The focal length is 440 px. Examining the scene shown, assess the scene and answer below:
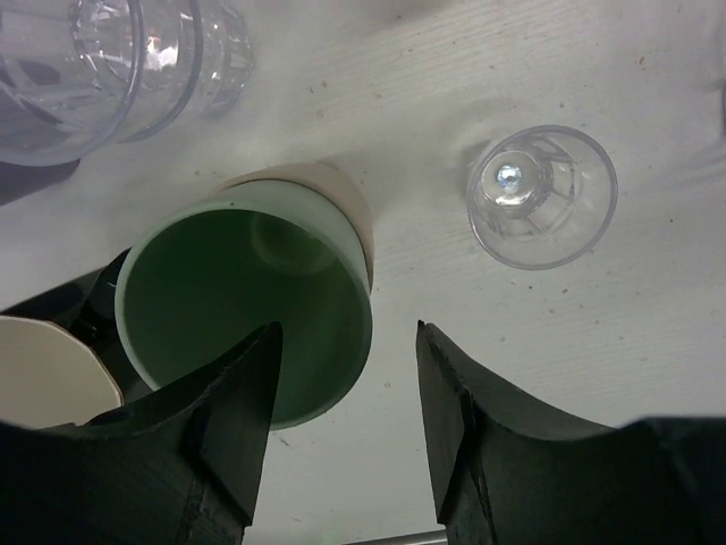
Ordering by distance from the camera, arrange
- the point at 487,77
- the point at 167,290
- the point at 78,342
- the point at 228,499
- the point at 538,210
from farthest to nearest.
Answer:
the point at 538,210
the point at 487,77
the point at 78,342
the point at 167,290
the point at 228,499

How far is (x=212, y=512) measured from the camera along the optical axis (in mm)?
87

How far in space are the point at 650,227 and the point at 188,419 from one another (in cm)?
27.9

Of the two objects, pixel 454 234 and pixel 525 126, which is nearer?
pixel 525 126

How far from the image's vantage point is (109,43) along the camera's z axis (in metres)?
0.18

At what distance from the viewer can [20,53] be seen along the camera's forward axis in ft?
0.53

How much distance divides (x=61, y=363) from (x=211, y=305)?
9.0 cm

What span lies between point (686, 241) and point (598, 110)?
0.322 feet

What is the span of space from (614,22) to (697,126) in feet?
0.24

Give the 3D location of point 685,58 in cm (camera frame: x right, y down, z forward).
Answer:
(16.5, -11.4, 22.9)

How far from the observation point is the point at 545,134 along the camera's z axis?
0.814 ft

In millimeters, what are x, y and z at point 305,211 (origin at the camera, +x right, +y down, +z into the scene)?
(-19, -19, 129)

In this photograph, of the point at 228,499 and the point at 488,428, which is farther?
the point at 228,499

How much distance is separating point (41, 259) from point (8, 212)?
1.39 inches

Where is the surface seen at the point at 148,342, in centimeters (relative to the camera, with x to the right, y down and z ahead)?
(-7.1, 2.1, 14.1)

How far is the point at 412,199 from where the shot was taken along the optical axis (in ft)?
0.88

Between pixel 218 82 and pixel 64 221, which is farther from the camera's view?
pixel 64 221

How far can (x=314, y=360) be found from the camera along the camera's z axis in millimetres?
168

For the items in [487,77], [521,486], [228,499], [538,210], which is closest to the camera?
[521,486]

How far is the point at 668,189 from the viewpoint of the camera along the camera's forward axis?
25.3 centimetres

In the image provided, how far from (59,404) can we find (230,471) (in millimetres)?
175

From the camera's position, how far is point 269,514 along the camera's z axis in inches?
14.82

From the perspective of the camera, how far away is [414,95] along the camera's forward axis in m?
0.25
